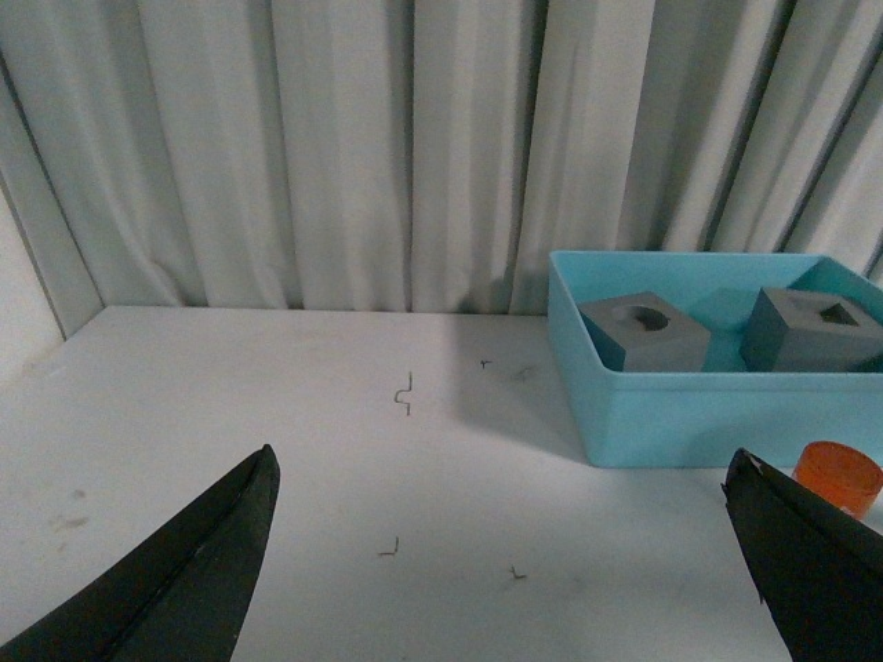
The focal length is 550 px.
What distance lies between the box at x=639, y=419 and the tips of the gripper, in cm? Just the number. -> 36.2
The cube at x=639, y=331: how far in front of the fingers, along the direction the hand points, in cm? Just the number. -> 35.0
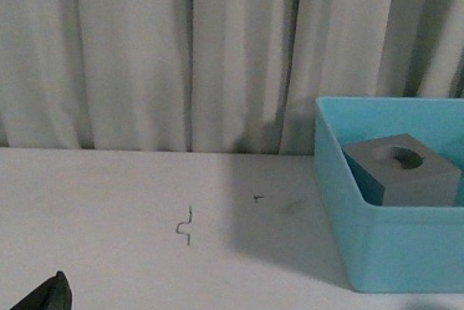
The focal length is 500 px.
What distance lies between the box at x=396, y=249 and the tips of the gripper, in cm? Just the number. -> 36.1
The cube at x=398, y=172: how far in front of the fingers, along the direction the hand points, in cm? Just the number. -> 34.6
